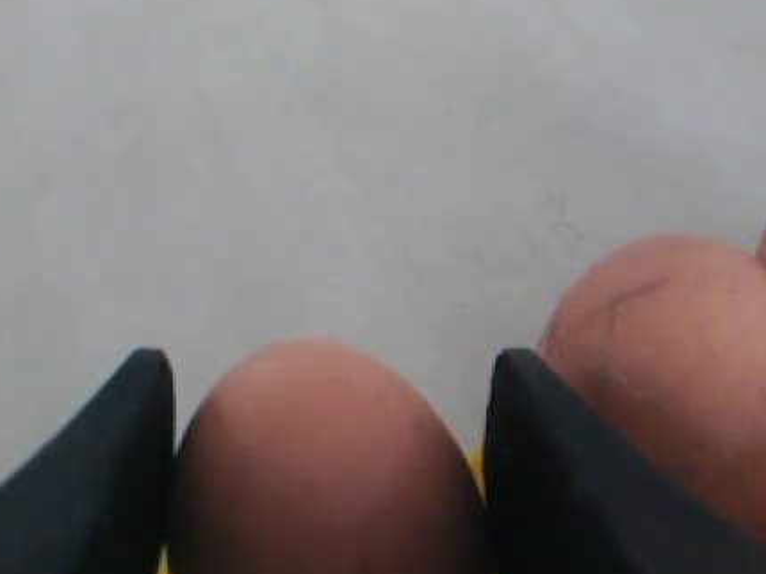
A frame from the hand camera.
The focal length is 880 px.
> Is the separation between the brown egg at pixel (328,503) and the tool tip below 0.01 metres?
No
